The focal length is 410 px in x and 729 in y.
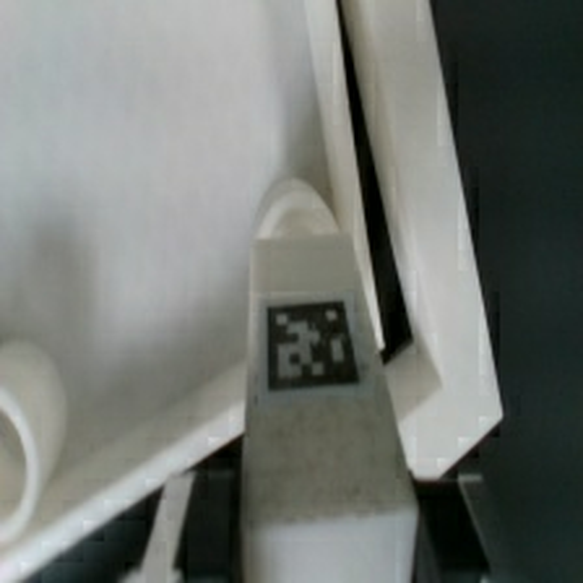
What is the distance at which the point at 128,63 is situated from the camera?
0.15m

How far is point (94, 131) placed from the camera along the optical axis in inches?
6.12

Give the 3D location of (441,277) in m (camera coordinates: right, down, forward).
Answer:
(0.054, -0.002, 0.153)

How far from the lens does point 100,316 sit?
0.16 m

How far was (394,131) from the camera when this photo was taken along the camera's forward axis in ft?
0.47

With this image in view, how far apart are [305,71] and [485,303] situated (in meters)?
0.10

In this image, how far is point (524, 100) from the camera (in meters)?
0.17

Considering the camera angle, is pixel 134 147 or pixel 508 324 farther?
pixel 508 324

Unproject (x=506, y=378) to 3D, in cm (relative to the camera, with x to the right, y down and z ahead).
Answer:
(9.7, 2.4, 19.1)

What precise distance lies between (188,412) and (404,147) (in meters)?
0.10

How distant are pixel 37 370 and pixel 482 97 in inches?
7.48

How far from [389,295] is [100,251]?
4.69 inches

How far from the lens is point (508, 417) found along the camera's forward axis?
19.4cm

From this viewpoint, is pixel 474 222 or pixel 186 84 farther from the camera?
pixel 474 222

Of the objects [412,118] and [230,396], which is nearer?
[412,118]

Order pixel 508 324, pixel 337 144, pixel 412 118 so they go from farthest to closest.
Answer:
pixel 508 324
pixel 337 144
pixel 412 118

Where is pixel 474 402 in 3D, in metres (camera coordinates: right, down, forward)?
(0.070, 0.025, 0.162)

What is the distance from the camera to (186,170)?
16.1 centimetres

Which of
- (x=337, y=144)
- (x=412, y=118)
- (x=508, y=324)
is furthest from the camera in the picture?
(x=508, y=324)

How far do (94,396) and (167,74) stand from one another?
0.08m

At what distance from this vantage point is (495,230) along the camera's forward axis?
7.11 inches

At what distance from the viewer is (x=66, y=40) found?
150 millimetres

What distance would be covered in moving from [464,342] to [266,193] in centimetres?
8.4
